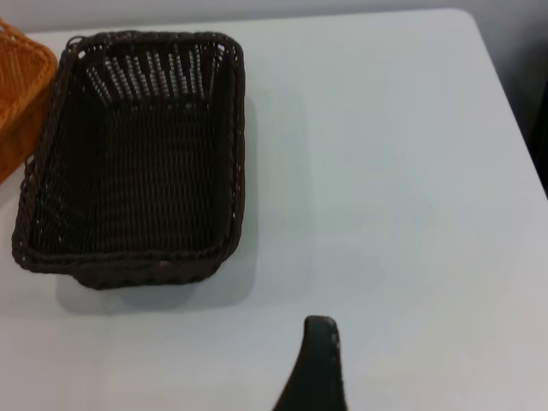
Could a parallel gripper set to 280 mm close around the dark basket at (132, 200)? Yes.
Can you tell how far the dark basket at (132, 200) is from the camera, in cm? About 57.8 cm.
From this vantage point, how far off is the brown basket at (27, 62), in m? About 0.661 m.
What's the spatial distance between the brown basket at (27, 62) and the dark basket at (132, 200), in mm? About 247 mm.
